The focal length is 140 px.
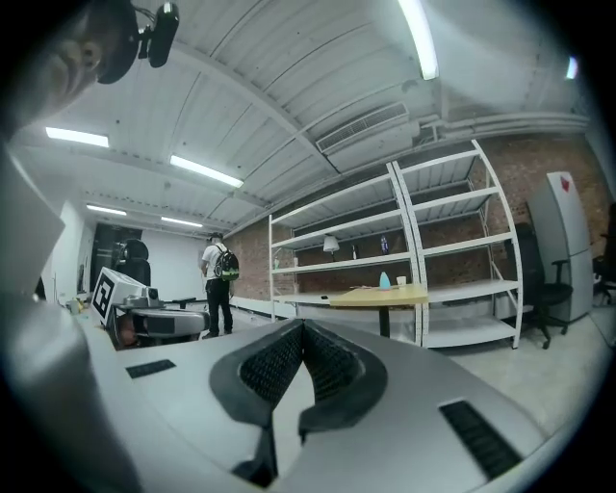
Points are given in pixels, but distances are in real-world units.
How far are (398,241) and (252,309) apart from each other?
3.50m

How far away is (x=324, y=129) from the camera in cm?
172.4

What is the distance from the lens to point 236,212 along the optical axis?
12.966 feet

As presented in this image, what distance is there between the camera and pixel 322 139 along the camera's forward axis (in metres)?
1.68

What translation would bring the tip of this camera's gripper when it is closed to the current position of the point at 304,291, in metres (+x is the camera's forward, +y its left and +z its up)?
(2.486, 0.002, -0.755)

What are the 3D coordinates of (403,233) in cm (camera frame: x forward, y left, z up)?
(169.4, -129.3, 17.8)

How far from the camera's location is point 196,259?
4.85 metres

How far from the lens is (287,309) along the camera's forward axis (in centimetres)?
271.2

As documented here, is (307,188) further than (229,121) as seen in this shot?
Yes

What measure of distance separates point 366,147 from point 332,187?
3.060 ft

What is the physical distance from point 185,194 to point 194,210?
837mm

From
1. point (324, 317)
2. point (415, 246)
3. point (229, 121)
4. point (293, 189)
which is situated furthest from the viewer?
point (293, 189)

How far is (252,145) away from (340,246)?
6.845 feet

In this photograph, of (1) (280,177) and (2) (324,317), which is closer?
(2) (324,317)

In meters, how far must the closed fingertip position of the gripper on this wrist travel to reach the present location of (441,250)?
1.44

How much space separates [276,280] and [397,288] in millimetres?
2456

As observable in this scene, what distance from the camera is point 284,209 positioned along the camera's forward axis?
10.841 ft

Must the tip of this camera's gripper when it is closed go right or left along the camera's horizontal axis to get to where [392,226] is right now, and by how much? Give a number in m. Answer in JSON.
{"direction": "right", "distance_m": 1.123}

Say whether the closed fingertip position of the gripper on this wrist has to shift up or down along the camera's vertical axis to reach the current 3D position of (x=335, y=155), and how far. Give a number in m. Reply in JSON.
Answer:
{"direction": "up", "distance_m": 1.369}

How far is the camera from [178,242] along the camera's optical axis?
437.0 cm

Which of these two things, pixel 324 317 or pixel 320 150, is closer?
pixel 320 150

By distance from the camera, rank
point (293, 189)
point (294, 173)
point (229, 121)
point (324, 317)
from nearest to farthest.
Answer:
point (229, 121) < point (324, 317) < point (294, 173) < point (293, 189)

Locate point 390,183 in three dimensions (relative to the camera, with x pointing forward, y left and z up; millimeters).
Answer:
(1439, -966, 722)

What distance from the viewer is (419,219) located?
56.86 inches

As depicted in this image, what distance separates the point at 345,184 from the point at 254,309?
3438 mm

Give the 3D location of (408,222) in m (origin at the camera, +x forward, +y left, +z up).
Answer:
(1.161, -0.946, 0.221)

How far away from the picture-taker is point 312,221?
2538mm
